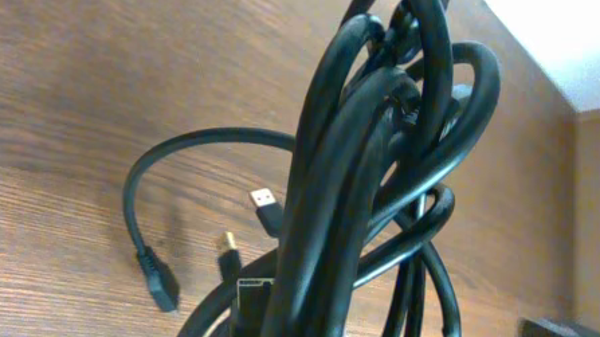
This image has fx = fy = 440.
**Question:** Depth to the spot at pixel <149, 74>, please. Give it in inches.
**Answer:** 11.5 inches.

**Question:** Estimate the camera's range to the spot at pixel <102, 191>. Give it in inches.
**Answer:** 10.2 inches.

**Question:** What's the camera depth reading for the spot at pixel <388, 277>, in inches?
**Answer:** 17.4 inches.

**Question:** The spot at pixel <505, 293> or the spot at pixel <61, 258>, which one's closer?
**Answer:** The spot at pixel <61, 258>.

